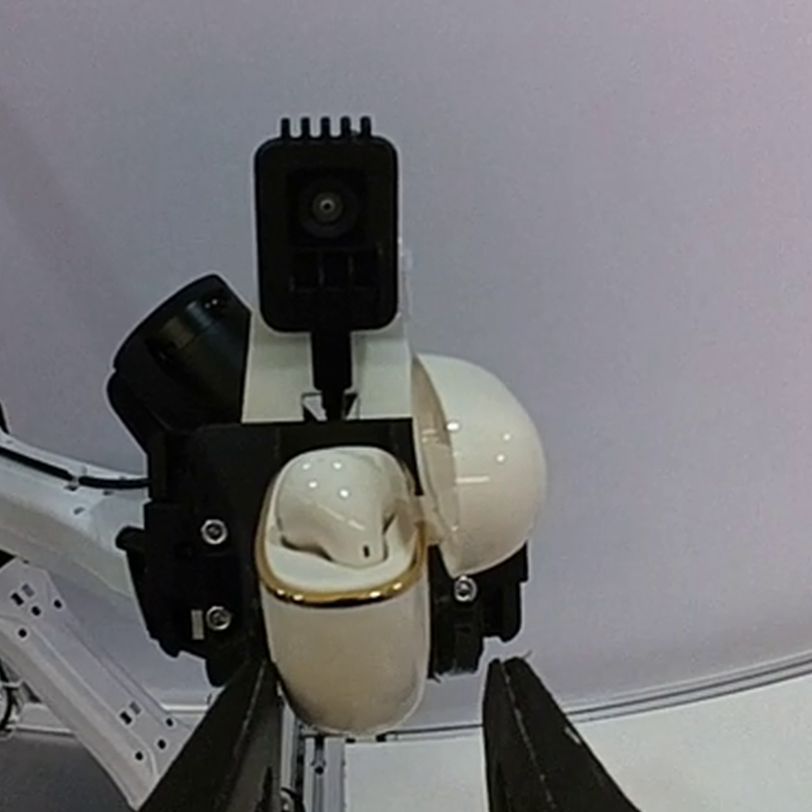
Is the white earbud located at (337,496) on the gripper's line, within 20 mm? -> nope
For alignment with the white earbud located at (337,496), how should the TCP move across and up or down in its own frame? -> 5 mm left, then 30 mm up
